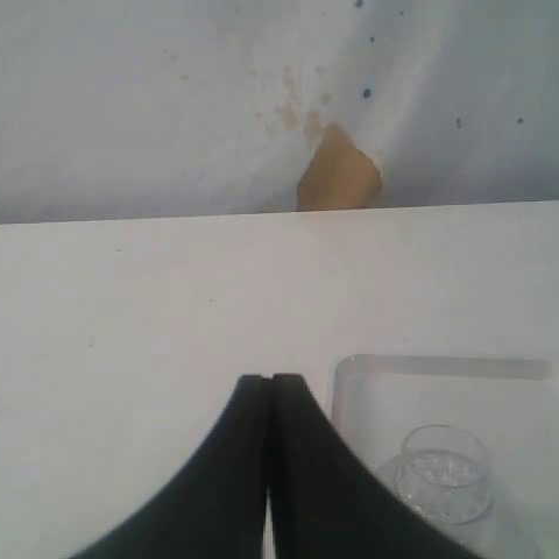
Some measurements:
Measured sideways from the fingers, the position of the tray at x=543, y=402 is 18.8cm right.
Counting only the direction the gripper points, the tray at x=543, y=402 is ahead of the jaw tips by 23.0cm.
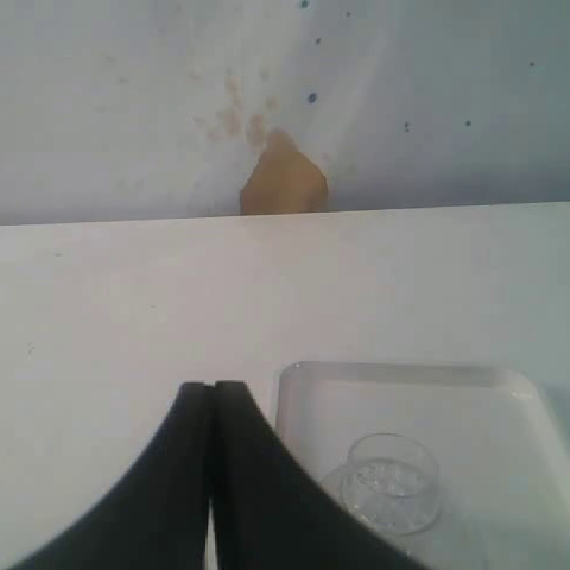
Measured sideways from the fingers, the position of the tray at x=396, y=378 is 13.8cm right.
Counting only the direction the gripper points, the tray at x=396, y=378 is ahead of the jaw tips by 26.7cm.
